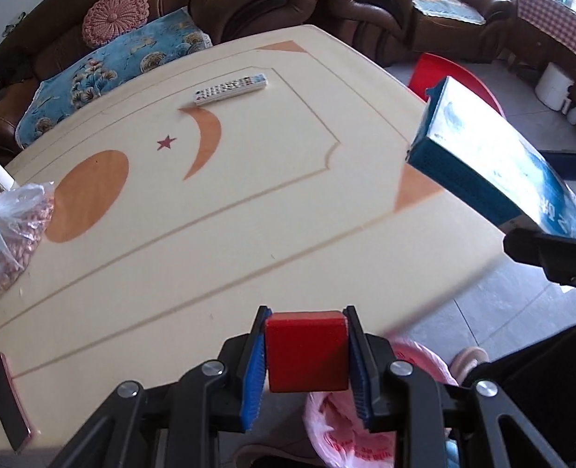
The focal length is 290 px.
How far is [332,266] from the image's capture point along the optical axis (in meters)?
0.307

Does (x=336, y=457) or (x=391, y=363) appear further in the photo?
(x=336, y=457)

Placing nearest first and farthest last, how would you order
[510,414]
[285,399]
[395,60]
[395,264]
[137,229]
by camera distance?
[510,414], [395,264], [137,229], [285,399], [395,60]

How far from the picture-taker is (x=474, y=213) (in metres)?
0.325

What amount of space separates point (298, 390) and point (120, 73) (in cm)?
120.0

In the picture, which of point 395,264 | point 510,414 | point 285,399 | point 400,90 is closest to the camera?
point 510,414

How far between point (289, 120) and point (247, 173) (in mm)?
127

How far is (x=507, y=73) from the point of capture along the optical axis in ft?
4.707

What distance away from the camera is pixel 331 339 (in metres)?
0.096

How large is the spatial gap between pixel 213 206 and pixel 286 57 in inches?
16.71

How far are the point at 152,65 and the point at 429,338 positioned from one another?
51.29 inches

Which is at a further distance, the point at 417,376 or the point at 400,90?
the point at 400,90

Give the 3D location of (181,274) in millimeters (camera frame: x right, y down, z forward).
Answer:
(-125, 45, 316)

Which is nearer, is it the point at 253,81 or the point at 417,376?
the point at 417,376

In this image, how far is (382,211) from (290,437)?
0.599 m

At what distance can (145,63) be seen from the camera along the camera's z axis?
84.9cm

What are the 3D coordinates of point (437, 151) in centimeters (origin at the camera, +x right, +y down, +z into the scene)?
(5.3, -3.1, 9.1)

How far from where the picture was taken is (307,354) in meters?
0.095

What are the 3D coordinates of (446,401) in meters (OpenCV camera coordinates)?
(0.044, 0.047, 0.061)

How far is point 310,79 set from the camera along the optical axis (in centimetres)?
50.0

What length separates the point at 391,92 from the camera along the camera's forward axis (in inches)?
18.44

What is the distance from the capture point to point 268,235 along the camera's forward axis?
13.06 inches

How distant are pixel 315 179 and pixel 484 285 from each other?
2.324 ft
